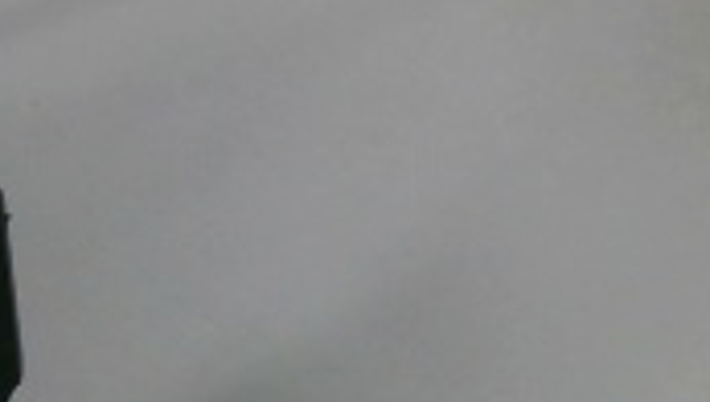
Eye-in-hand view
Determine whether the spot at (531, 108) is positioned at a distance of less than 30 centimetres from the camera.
Yes
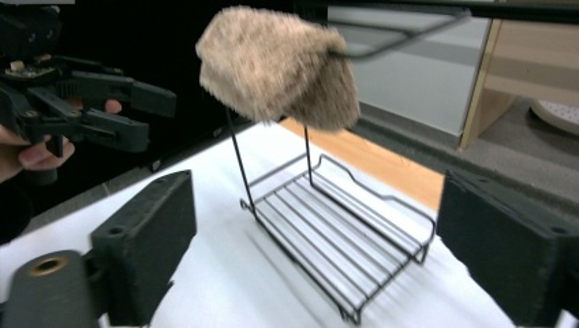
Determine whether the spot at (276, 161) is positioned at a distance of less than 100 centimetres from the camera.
Yes
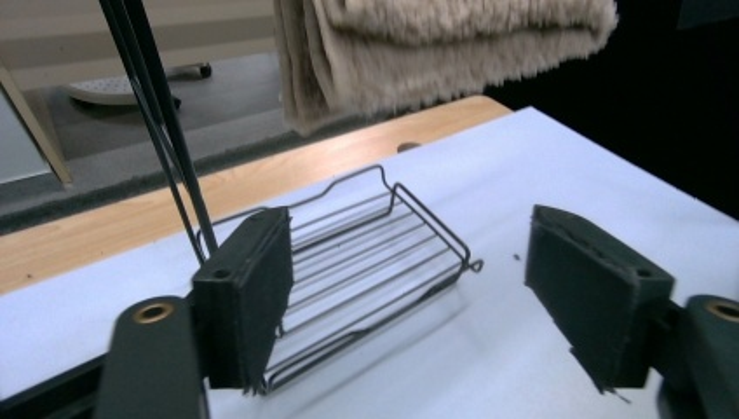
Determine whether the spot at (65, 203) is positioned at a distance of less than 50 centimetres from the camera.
No
